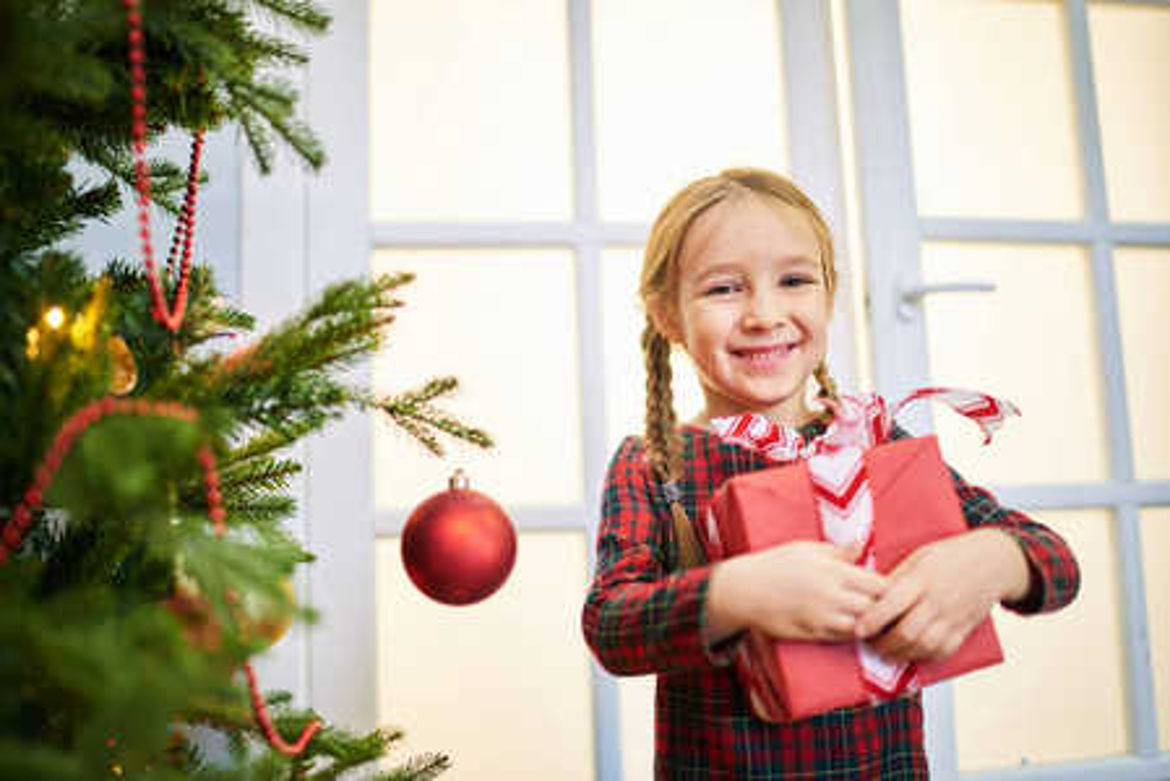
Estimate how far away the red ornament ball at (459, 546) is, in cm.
96.6
